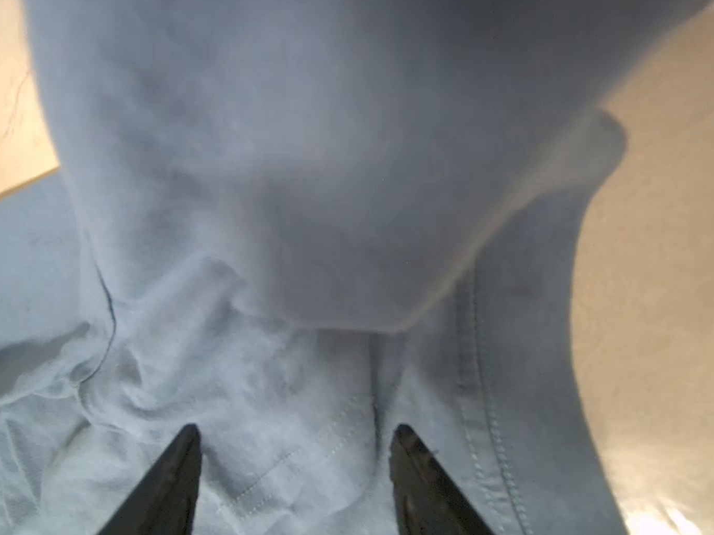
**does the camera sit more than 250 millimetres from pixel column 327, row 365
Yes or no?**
No

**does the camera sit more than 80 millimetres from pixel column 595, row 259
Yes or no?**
Yes

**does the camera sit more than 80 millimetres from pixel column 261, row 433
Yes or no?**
Yes

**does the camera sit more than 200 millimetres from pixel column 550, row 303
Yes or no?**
No

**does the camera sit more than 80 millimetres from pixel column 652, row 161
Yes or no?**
Yes

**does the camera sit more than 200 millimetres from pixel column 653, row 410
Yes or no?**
No

